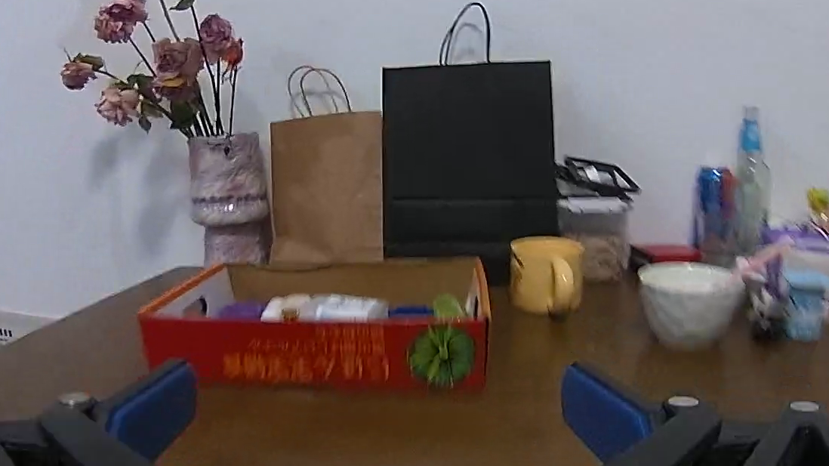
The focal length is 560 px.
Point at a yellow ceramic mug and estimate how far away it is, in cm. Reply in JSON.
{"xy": [545, 266], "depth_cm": 65.0}
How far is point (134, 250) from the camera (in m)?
1.076
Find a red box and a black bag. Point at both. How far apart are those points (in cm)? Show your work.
Red box: at (226, 350), depth ≈ 48.4 cm
Black bag: at (469, 143), depth ≈ 77.8 cm
Offset across the image ≈ 35.0 cm
Depth offset = 77.8 − 48.4 = 29.4 cm
Distance = √(offset across the image² + depth offset²) = √(35.0² + 29.4²) = 45.7 cm
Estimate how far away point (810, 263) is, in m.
0.516
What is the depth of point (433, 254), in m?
0.816
